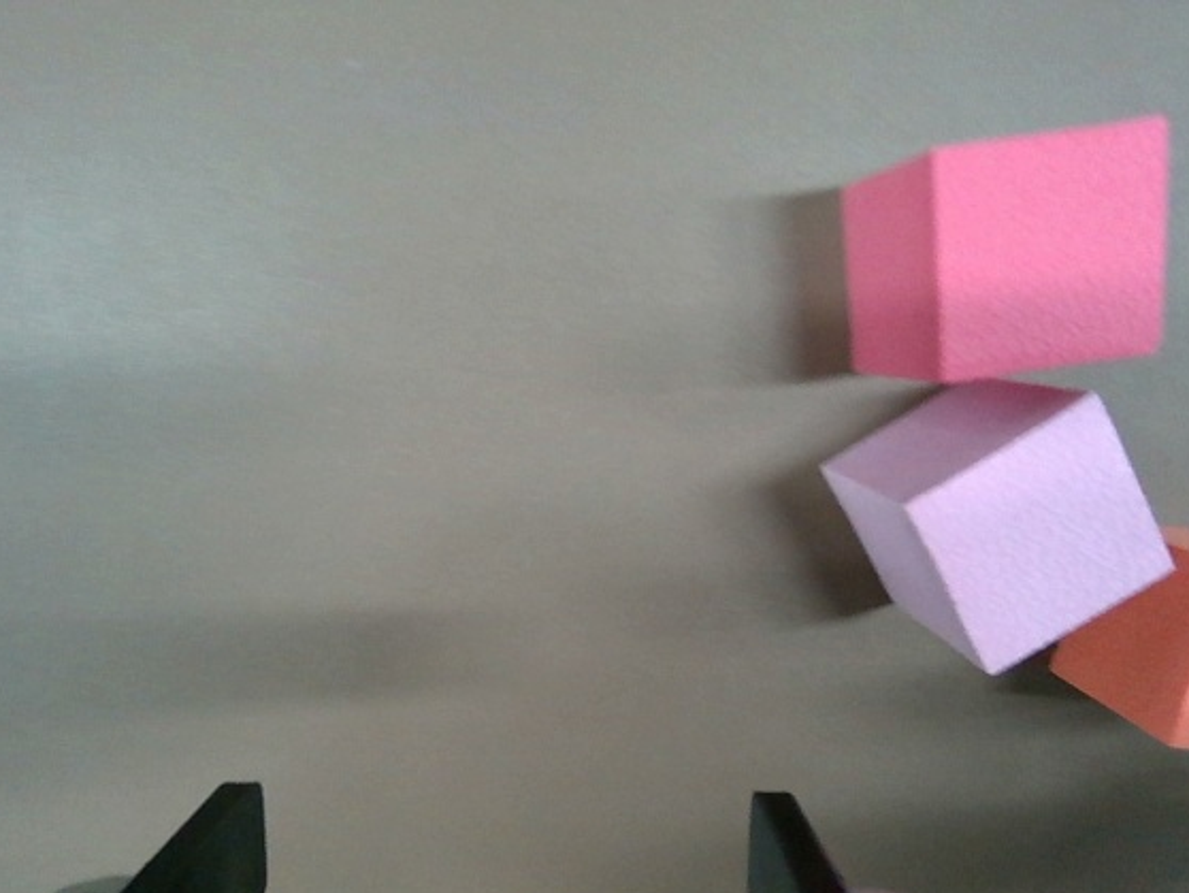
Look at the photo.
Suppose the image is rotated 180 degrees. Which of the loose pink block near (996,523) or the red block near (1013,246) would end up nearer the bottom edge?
The red block
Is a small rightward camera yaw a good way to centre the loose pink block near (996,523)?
Yes
